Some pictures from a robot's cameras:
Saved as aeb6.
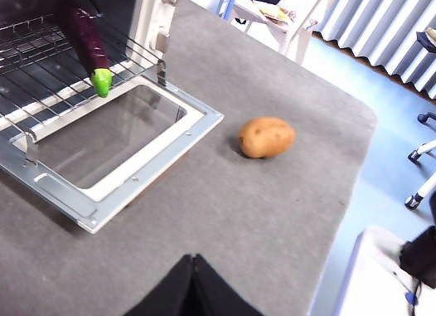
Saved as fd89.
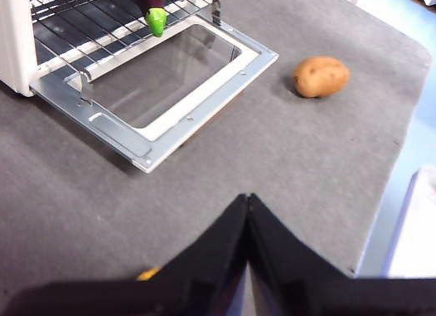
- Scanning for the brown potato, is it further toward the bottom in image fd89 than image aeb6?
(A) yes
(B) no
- B
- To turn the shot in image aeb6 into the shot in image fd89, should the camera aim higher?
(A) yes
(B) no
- B
